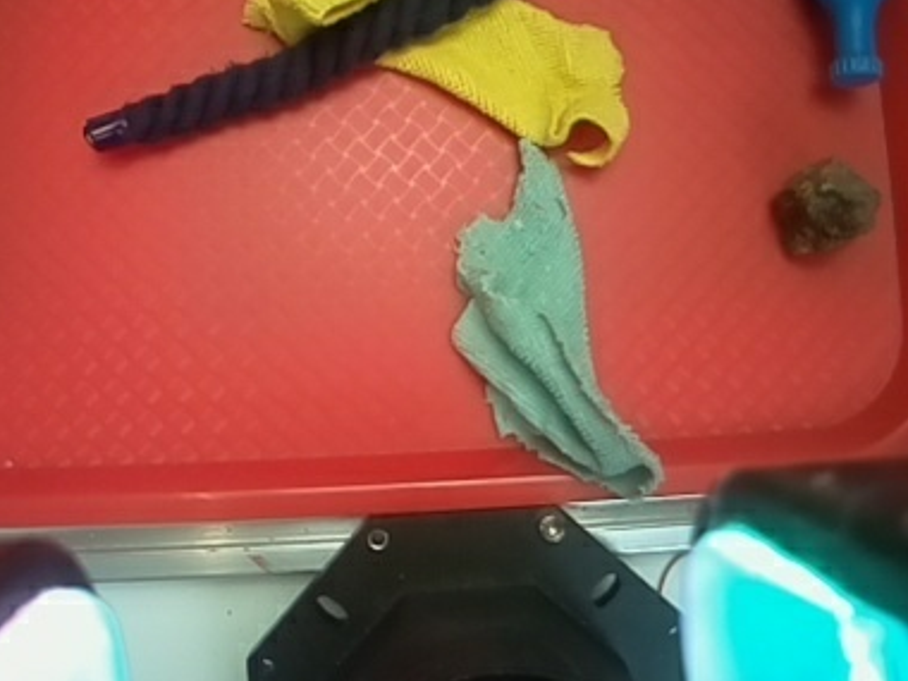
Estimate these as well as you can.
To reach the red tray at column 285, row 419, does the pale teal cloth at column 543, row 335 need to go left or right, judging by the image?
Left.
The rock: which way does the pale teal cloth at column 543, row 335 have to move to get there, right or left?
Right.
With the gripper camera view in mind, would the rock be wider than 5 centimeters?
No.
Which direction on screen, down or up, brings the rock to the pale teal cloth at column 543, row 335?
Down.
